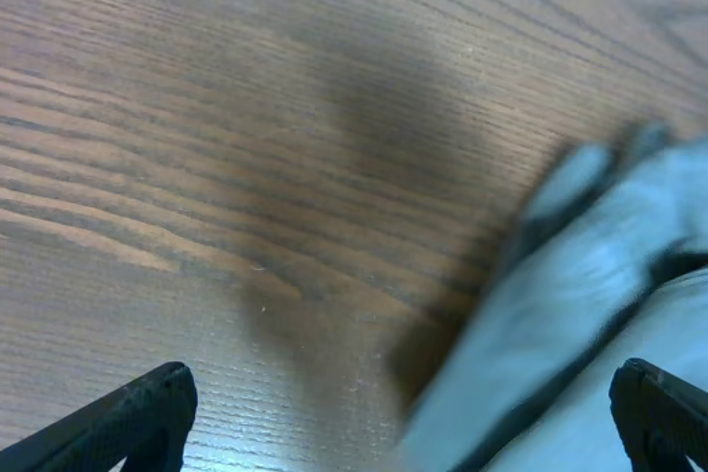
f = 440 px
**Give the horizontal offset in the image from the fingertips to the grey cloth at (x=615, y=228).**
Roughly 123 mm to the right for the grey cloth at (x=615, y=228).

**How much farther forward along the gripper's pointing direction is the grey cloth at (x=615, y=228) than the fingertips?**
About 161 mm, forward only.

